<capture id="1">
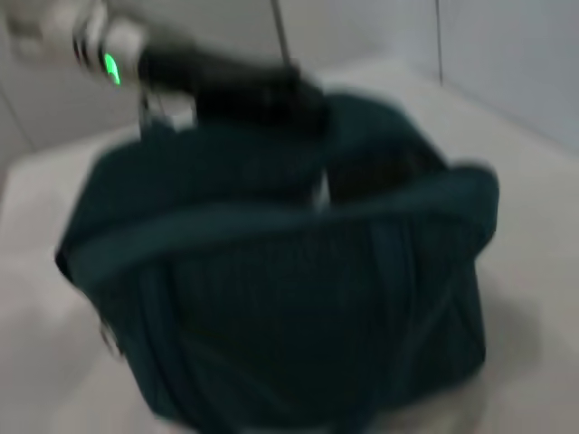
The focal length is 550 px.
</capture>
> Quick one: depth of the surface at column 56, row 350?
497 millimetres
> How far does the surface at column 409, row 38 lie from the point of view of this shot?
799 millimetres
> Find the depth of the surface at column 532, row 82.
598 millimetres
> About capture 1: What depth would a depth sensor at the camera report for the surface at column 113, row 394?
449 millimetres
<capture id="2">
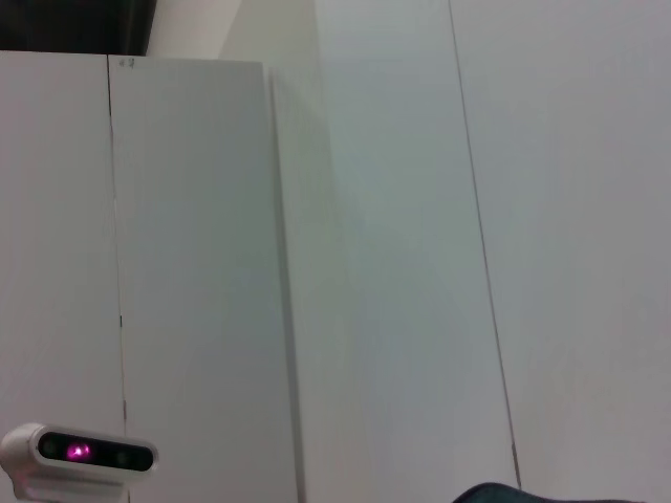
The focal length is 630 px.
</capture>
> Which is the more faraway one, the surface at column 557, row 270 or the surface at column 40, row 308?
the surface at column 40, row 308
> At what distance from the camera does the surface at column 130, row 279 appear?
1375 millimetres
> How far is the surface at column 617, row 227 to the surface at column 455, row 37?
324 millimetres
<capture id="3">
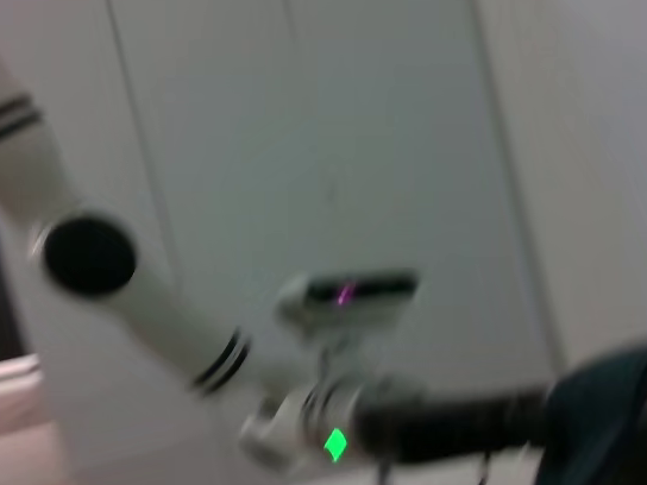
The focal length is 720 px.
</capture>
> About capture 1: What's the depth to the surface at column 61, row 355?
492 millimetres
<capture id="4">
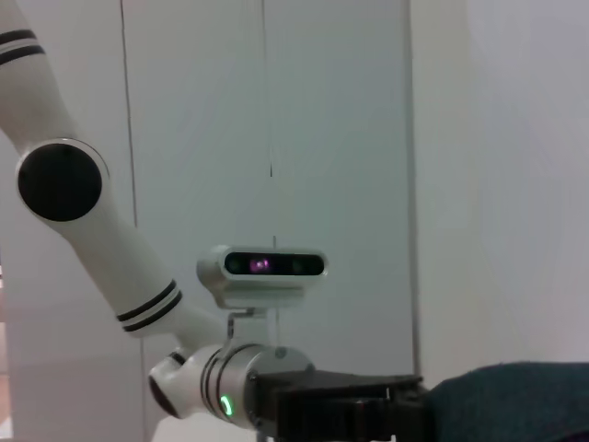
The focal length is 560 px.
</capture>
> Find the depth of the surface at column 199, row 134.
1435 millimetres
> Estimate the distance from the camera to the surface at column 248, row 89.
1423 millimetres
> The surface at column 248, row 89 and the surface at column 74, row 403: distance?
988 millimetres
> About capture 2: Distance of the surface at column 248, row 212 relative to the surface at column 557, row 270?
942 millimetres
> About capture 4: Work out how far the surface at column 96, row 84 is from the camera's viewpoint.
1438 millimetres
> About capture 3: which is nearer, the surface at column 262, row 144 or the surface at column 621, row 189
the surface at column 621, row 189
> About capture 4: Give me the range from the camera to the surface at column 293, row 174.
1435 millimetres
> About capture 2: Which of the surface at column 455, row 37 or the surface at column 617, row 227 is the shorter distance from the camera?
the surface at column 617, row 227
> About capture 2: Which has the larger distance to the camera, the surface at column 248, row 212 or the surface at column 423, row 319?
the surface at column 248, row 212
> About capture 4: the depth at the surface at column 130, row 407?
1564 millimetres
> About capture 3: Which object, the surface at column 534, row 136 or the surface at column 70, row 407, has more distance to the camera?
the surface at column 70, row 407
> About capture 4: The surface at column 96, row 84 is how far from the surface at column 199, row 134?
292 millimetres
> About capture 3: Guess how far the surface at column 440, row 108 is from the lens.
1437 millimetres
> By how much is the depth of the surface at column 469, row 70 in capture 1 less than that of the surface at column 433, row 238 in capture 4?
619 millimetres
